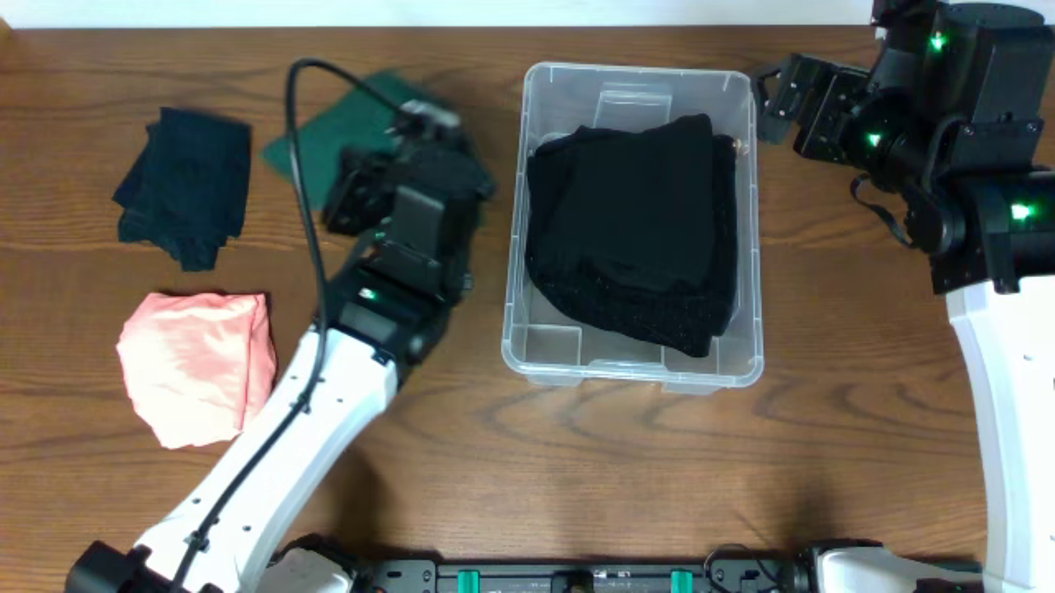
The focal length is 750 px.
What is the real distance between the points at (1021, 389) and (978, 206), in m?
0.10
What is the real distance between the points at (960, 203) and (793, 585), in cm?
43.0
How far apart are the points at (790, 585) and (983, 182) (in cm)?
45.0
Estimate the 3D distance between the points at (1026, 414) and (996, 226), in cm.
10.2
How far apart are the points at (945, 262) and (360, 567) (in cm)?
54.6
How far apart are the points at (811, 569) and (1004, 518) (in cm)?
30.9
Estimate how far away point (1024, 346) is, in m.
0.40
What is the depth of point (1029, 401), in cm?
39.8
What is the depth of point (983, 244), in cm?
40.7
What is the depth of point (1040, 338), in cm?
40.0
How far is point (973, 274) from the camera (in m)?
0.42
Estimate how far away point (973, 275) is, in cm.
41.6
